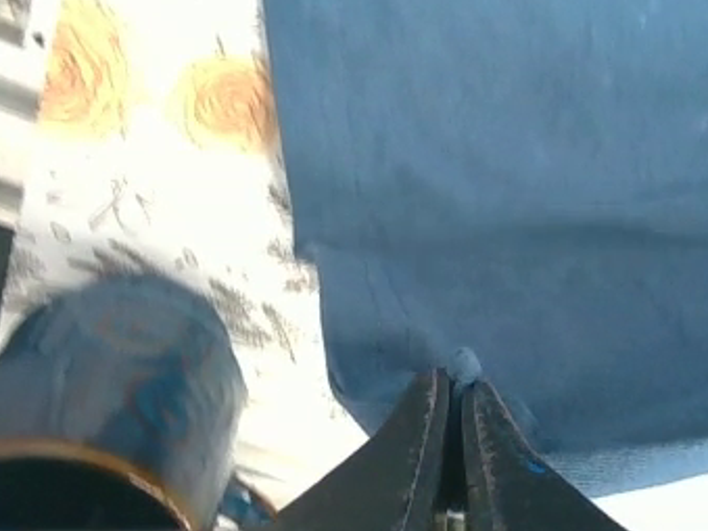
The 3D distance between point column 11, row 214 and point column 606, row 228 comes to 17.1 cm.
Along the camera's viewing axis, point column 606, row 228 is 21.4 cm out.
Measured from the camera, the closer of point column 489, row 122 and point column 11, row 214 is point column 489, row 122.
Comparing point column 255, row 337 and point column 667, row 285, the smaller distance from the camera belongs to point column 667, row 285.
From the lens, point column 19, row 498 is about 20.8 cm away.
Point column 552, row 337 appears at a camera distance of 21.8 cm.
